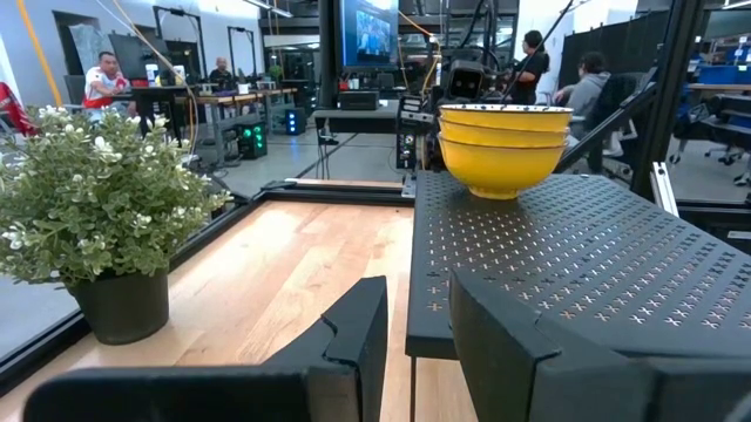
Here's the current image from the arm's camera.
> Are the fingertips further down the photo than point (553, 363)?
no
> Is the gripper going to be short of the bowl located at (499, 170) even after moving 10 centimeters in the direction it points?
yes
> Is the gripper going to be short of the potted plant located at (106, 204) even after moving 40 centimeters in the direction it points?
no
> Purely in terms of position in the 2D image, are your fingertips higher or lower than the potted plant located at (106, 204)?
lower
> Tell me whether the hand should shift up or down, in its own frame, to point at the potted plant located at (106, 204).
down
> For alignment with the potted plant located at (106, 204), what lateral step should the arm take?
22.1 centimeters left
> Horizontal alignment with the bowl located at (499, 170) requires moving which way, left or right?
right
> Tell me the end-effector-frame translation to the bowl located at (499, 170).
9.3 centimeters right; 2.1 centimeters down; 22.5 centimeters forward
